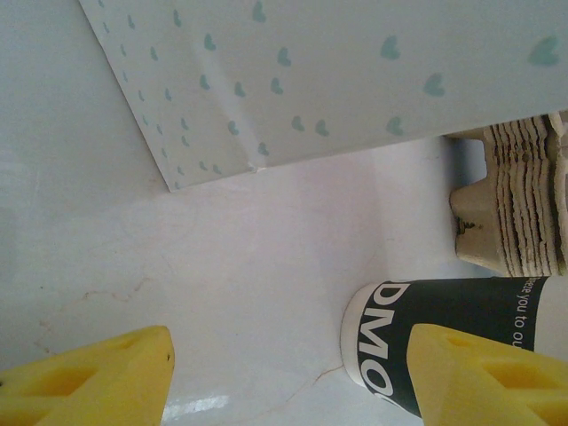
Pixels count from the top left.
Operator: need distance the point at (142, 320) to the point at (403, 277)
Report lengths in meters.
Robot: 0.180 meters
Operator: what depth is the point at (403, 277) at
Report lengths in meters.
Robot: 0.243 meters
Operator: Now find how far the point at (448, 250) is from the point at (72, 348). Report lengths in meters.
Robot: 0.279 meters
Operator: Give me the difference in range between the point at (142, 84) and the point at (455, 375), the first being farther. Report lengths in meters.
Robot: 0.036 meters
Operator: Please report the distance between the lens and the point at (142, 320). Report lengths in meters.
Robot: 0.121 meters
